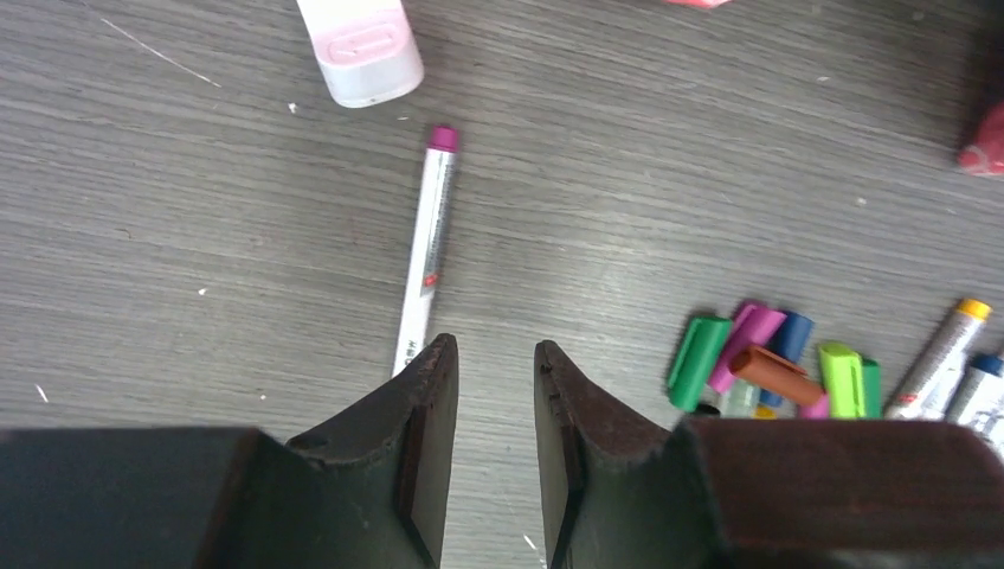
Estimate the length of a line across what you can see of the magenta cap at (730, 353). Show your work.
Actual span: about 3.8 cm
Edge pixels: (708, 381), (767, 307)
Span in the image = sqrt((767 - 708)^2 + (381 - 307)^2) = 95 px
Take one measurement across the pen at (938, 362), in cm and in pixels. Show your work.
Actual span: about 2.0 cm
Edge pixels: (923, 353), (959, 375)
Span in the image = sqrt((959 - 923)^2 + (375 - 353)^2) = 42 px
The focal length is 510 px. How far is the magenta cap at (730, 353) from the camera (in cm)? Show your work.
Depth = focal length * actual span / span in the image = 510 * 3.8 / 95 = 20.4 cm
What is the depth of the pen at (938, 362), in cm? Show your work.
Depth = focal length * actual span / span in the image = 510 * 2.0 / 42 = 24.3 cm
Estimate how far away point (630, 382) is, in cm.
21.7
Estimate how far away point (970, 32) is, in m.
0.197
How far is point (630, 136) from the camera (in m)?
0.189
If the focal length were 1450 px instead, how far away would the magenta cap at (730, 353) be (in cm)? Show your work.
Depth = focal length * actual span / span in the image = 1450 * 3.8 / 95 = 58.0 cm
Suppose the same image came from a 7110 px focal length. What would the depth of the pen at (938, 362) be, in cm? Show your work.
Depth = focal length * actual span / span in the image = 7110 * 2.0 / 42 = 338.6 cm
